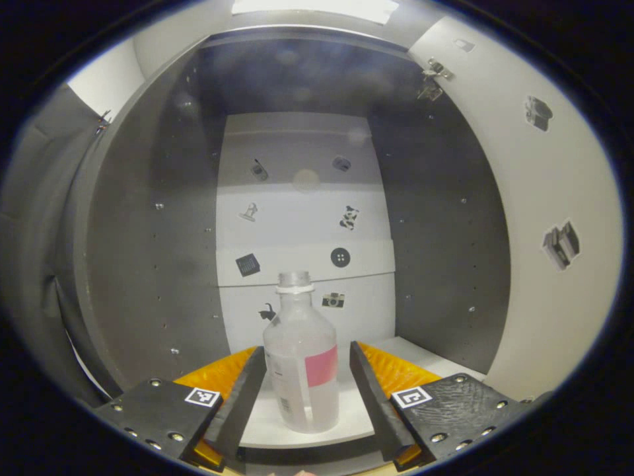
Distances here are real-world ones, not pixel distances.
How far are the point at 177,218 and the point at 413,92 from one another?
45.9cm

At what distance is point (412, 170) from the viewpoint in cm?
35.7

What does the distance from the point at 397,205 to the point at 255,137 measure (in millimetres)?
379

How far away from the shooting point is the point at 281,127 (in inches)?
18.23

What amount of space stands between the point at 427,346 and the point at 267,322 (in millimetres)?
322

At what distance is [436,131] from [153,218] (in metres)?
0.412

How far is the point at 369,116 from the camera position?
47.9cm

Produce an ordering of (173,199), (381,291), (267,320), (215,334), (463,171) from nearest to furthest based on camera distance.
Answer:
(173,199) < (463,171) < (215,334) < (267,320) < (381,291)

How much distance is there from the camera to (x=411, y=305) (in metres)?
0.379

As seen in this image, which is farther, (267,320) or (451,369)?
(267,320)

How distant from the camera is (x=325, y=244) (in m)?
0.430

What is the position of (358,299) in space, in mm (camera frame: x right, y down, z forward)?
(88, 146, 423)

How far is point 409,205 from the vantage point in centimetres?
38.3

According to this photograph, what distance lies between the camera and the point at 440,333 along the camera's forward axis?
287 mm

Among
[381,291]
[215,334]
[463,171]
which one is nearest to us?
[463,171]

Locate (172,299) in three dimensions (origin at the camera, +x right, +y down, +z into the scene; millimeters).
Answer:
(-157, 76, 181)

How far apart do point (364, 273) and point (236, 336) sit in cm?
30.6

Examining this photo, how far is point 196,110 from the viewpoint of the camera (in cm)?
23.4

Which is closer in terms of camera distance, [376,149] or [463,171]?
[463,171]

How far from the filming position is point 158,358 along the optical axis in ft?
0.392

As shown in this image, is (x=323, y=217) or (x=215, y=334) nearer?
(x=215, y=334)

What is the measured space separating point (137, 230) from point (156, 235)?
3.5 centimetres

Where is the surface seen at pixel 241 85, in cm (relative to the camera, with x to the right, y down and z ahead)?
(-15.4, -36.7, 31.2)
